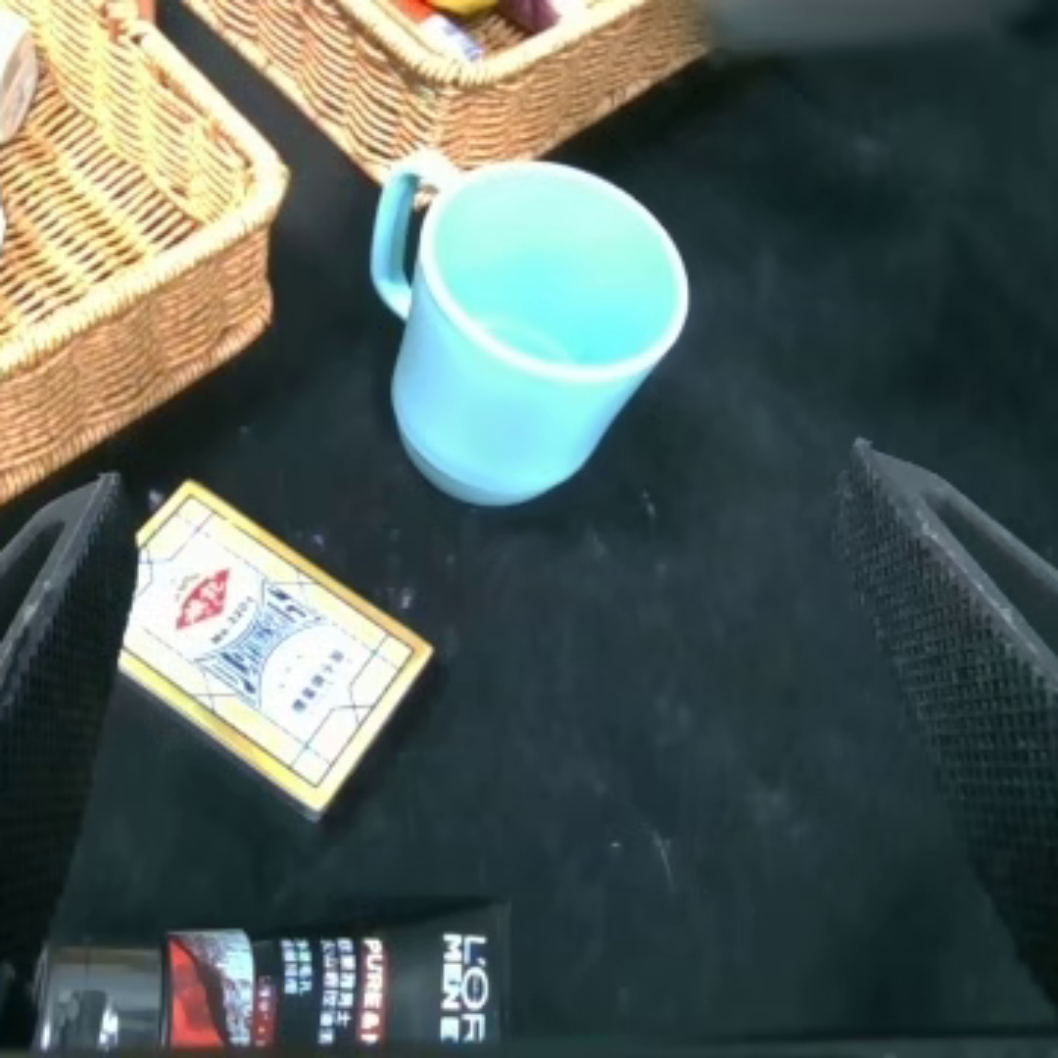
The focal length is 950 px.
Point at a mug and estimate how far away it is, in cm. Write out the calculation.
Pixel: (533, 324)
Opposite edges: (529, 163), (529, 501)
Size in the image = 501 - 163 = 338 px
Actual size ≈ 10.9 cm
Depth = focal length * actual size / size in the image = 950 * 10.9 / 338 = 30.6 cm
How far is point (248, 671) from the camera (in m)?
0.283
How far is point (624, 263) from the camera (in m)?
0.295
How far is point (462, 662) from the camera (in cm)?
31.4
